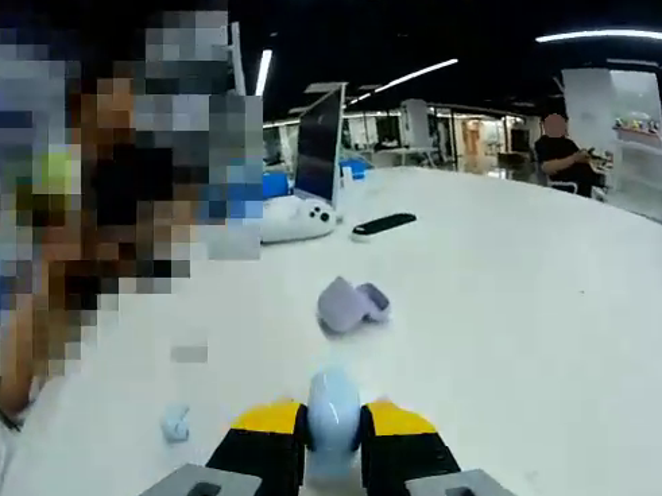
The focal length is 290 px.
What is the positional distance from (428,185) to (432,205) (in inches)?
10.92

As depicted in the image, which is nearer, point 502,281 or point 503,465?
point 503,465

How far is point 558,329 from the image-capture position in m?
0.169

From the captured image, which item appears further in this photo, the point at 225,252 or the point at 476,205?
the point at 476,205

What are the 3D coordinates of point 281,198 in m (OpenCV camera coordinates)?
(-0.142, -0.141, 0.794)

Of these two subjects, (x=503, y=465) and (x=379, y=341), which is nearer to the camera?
(x=503, y=465)

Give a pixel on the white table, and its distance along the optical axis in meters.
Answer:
(566, 333), 0.162 meters

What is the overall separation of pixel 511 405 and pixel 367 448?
0.112m

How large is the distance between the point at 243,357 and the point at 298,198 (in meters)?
0.581

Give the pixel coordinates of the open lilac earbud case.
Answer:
(349, 306)

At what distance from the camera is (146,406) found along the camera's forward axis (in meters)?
0.155

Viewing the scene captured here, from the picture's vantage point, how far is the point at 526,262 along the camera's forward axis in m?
0.285

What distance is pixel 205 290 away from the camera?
334 mm

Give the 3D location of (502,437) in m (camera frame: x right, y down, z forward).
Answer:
(0.091, 0.099, 0.106)

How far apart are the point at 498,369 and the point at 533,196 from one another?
67.3cm

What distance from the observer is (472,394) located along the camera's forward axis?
0.459 feet

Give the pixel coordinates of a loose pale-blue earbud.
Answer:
[174, 426]

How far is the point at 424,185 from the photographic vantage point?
33.06 inches

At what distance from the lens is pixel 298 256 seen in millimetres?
394

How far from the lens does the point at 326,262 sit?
365 mm
